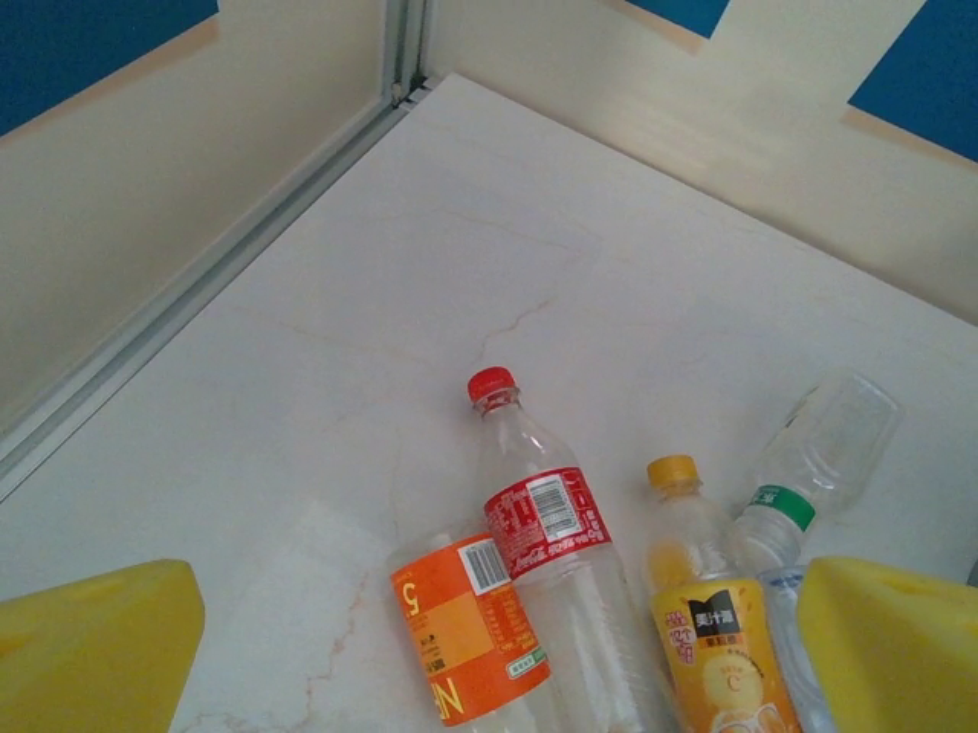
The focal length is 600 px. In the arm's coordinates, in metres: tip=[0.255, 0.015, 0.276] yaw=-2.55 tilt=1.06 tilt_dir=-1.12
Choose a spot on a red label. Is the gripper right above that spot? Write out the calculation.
Red label: pixel (544, 518)
Where the gripper would land: (382, 713)
Gap right in the image ~ 0.073 m
Gap up in the image ~ 0.087 m
Image right, in the arm's axes = (cos(yaw), sin(yaw)) = (cos(-2.55), sin(-2.55)) = (-0.830, -0.558)
Image up, in the arm's axes = (-sin(yaw), cos(yaw)) = (0.558, -0.830)
Move = gap right * image right + gap up * image up = 0.073 * (-0.830, -0.558) + 0.087 * (0.558, -0.830) = (-0.012, -0.113) m
Target = tip + move = (0.255, 0.015) + (-0.012, -0.113) = (0.243, -0.098) m
Distance to move = sqrt((-0.012)**2 + (-0.113)**2) = 0.114 m
Lined up (within 0.02 m)? 0.114 >= 0.02, so no
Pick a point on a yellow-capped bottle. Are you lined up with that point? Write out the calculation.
Yellow-capped bottle: pixel (708, 607)
Where the gripper would land: (382, 713)
Gap right in the image ~ 0.160 m
Gap up in the image ~ 0.047 m
Image right, in the arm's axes = (cos(yaw), sin(yaw)) = (cos(-2.55), sin(-2.55)) = (-0.830, -0.558)
Image up, in the arm's axes = (-sin(yaw), cos(yaw)) = (0.558, -0.830)
Move = gap right * image right + gap up * image up = 0.160 * (-0.830, -0.558) + 0.047 * (0.558, -0.830) = (-0.107, -0.128) m
Target = tip + move = (0.255, 0.015) + (-0.107, -0.128) = (0.148, -0.113) m
Distance to move = sqrt((-0.107)**2 + (-0.128)**2) = 0.167 m
Lined up (within 0.02 m)? 0.167 >= 0.02, so no
